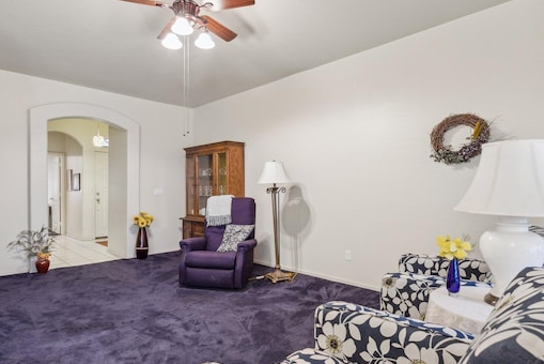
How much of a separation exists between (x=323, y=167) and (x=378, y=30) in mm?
1571

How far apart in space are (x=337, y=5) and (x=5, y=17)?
2.92 metres

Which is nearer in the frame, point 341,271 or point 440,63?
point 440,63

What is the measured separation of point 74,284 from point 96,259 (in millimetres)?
1445

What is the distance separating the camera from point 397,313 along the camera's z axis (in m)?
1.99

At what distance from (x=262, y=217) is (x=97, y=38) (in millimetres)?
2958

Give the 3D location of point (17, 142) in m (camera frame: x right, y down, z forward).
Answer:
(-3.37, -0.51, 4.12)

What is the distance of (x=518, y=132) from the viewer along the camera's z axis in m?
2.68

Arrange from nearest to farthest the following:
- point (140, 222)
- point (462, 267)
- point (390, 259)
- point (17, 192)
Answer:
point (462, 267) → point (390, 259) → point (17, 192) → point (140, 222)

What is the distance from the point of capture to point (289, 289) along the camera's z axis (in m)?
3.52

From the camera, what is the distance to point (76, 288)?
11.6 ft

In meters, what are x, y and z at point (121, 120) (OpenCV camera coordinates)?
(-2.42, -0.98, 5.04)

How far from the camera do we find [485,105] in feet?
9.31

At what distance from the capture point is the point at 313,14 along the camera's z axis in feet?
9.33

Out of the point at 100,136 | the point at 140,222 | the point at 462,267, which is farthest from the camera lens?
the point at 100,136

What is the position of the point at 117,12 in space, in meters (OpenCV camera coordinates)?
(-1.34, -1.46, 2.75)

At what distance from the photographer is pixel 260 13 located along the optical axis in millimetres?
2802

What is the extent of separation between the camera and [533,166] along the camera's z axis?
4.76 ft

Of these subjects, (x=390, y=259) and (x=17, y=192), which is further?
(x=17, y=192)

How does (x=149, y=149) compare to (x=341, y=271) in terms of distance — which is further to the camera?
(x=149, y=149)

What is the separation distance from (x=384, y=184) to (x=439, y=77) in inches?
44.9

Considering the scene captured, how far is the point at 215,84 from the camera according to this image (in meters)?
4.62

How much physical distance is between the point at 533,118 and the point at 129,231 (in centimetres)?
523
